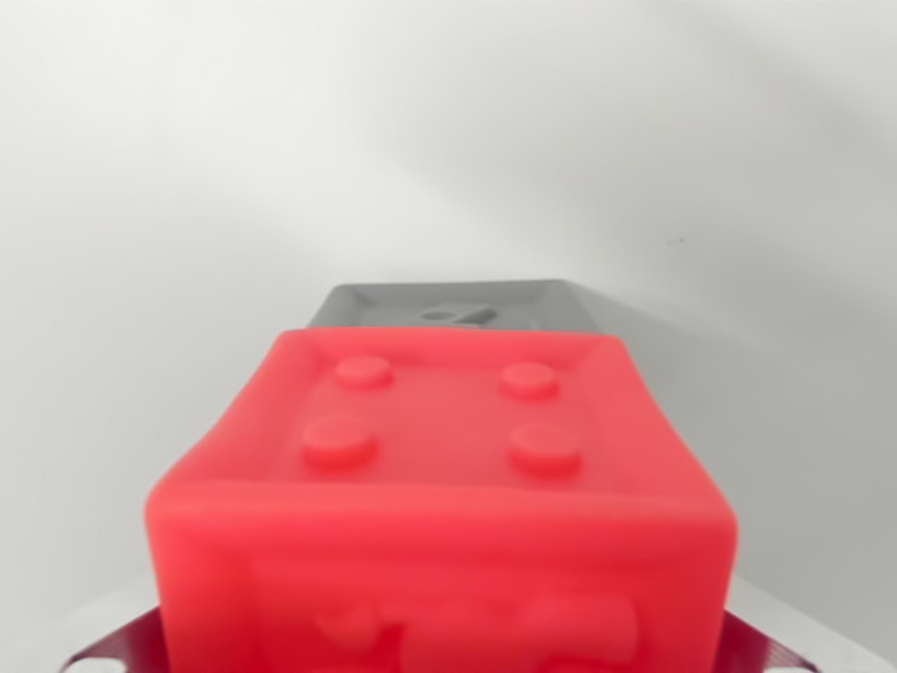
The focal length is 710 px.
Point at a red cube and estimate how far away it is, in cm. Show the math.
Location: (412, 498)
Endpoints: (149, 500), (723, 500)
Size in the image = 723 - 149 = 574 px
Actual size: about 5.4 cm
Depth = focal length * actual size / size in the image = 710 * 5.4 / 574 = 6.7 cm
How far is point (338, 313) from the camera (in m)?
0.143
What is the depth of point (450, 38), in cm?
14.9
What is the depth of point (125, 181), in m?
0.156
